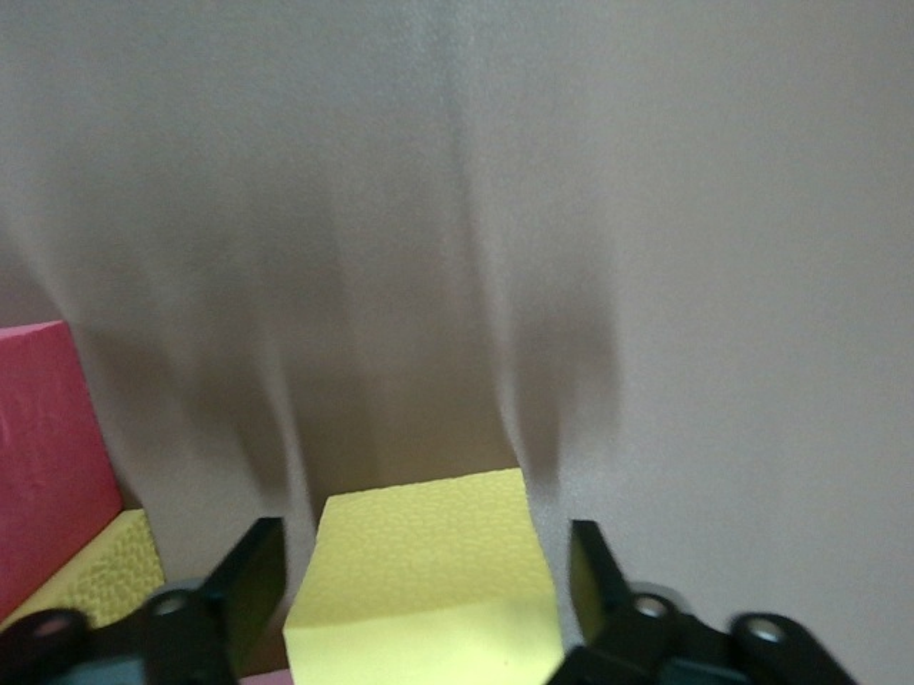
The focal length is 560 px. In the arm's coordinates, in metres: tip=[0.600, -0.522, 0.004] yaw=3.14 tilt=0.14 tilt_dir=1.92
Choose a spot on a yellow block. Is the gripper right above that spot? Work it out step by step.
Yellow block: pixel (426, 588)
Where the gripper would land: (427, 542)
Error right in the picture: about 0.002 m
Error up in the picture: about 0.021 m, after correcting for the viewing angle (in raw pixels, the point is below the landing spot)
Picture right, in the arm's axes = (cos(yaw), sin(yaw)) = (cos(3.14), sin(3.14)) = (-1.000, 0.002)
Picture up, in the arm's axes = (-sin(yaw), cos(yaw)) = (-0.002, -1.000)
Move = error right * picture right + error up * picture up = 0.002 * (-1.000, 0.002) + 0.021 * (-0.002, -1.000) = (-0.002, -0.021) m
New position = tip + move = (0.600, -0.522) + (-0.002, -0.021) = (0.598, -0.543) m
Distance to move = sqrt((-0.002)^2 + (-0.021)^2) = 0.021 m
Lined up (within 0.02 m)? 0.021 >= 0.02, so no
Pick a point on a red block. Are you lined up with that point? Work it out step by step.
Red block: pixel (59, 488)
Where the gripper would land: (427, 542)
Error right in the picture: about -0.094 m
Error up in the picture: about 0.032 m
Picture right, in the arm's axes = (cos(yaw), sin(yaw)) = (cos(3.14), sin(3.14)) = (-1.000, 0.002)
Picture up, in the arm's axes = (-sin(yaw), cos(yaw)) = (-0.002, -1.000)
Move = error right * picture right + error up * picture up = -0.094 * (-1.000, 0.002) + 0.032 * (-0.002, -1.000) = (0.094, -0.032) m
New position = tip + move = (0.600, -0.522) + (0.094, -0.032) = (0.694, -0.554) m
Distance to move = sqrt(0.094^2 + (-0.032)^2) = 0.099 m
Lined up (within 0.02 m)? 0.099 >= 0.02, so no
